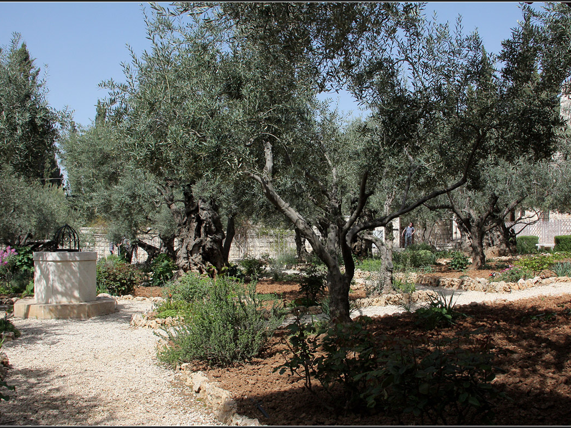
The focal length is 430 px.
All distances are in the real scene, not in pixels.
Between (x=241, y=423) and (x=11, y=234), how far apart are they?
12424 millimetres

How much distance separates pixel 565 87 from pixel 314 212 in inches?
344

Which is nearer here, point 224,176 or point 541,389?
point 541,389

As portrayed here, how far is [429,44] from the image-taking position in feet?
17.8

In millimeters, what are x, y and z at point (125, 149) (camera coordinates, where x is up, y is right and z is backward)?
(871, -2152, -5789)

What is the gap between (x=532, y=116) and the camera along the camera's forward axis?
16.8 ft

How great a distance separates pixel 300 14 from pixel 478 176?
389 centimetres

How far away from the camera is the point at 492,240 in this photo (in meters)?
20.4

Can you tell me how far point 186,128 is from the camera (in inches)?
199

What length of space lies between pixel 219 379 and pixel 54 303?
5.73 metres

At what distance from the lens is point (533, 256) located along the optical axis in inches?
660

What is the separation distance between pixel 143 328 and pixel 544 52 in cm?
718

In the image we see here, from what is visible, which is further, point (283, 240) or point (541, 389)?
point (283, 240)

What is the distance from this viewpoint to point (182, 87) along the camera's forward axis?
5.53 metres

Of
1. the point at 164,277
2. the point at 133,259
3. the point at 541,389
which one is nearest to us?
the point at 541,389

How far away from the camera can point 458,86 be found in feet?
17.5

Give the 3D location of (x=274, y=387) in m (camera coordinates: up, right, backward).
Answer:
(-1.61, -0.11, -4.00)

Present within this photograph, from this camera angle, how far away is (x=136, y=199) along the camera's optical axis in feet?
42.7

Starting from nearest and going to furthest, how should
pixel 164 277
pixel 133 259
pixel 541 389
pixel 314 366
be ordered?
pixel 541 389 < pixel 314 366 < pixel 164 277 < pixel 133 259

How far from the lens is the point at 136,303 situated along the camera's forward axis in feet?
32.8

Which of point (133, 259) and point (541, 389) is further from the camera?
point (133, 259)

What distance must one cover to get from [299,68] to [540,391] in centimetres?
430

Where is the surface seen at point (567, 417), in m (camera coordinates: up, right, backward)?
(-1.39, 1.92, -2.91)
